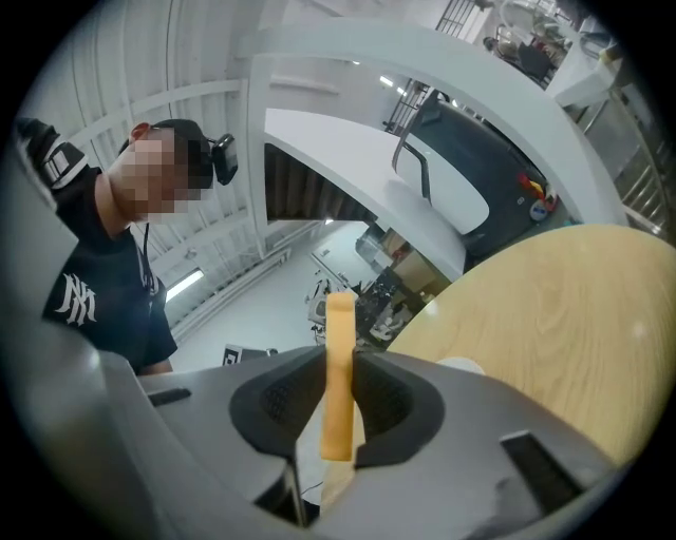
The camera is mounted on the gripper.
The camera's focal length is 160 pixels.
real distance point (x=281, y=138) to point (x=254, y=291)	111 inches.
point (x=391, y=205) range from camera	41 inches.
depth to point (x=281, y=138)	46 inches.
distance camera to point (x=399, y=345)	15 inches.
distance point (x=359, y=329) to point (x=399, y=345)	15 inches.
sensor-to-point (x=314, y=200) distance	97 inches.
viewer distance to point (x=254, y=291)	122 inches.
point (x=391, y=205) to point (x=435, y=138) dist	20 inches.
